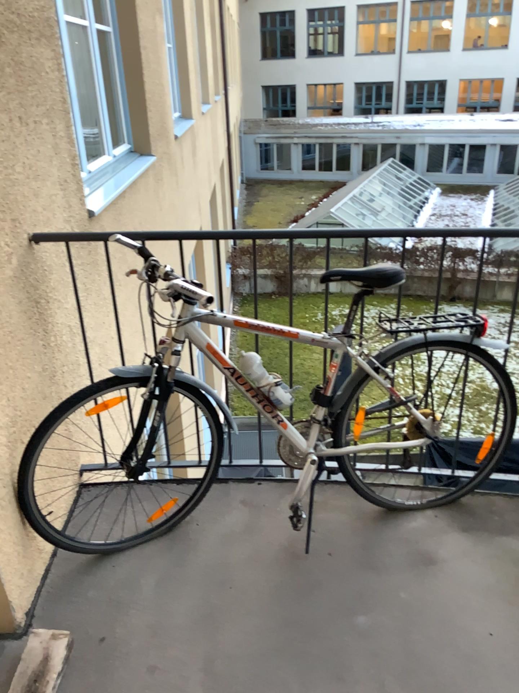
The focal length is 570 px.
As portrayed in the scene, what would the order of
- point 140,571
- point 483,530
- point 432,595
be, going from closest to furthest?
point 432,595 → point 140,571 → point 483,530

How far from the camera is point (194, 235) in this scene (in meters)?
1.86

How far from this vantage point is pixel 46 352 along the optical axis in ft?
6.69

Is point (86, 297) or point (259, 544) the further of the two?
point (86, 297)

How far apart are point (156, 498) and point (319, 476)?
64 centimetres

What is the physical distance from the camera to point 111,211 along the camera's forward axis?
11.3 ft

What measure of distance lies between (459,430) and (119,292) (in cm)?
198

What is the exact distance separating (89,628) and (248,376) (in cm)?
90

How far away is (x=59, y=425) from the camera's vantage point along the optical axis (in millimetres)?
2074

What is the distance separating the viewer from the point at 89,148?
11.1 ft

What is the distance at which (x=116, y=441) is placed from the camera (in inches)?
101

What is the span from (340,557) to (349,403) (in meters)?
0.52

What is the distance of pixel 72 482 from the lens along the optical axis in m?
2.16

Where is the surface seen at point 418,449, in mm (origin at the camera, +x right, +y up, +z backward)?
(645, -443, -2291)

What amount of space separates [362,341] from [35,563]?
1310 mm

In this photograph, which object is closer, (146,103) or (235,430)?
(235,430)

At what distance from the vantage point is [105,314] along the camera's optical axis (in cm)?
283

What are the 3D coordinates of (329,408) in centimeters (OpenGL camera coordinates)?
(25, -24, -199)

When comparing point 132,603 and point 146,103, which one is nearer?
point 132,603

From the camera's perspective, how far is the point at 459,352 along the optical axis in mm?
2021

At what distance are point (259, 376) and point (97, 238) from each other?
2.32 ft

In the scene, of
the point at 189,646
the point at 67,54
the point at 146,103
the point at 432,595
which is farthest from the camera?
the point at 146,103

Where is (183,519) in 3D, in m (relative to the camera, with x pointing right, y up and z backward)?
(-0.27, -0.66, -2.10)
